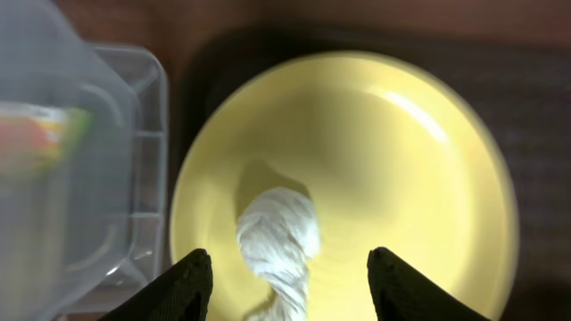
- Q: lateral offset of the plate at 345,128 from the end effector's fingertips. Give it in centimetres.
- right 3.6 cm
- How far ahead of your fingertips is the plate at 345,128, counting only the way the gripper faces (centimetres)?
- ~9.6 cm
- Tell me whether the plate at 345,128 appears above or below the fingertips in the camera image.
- above
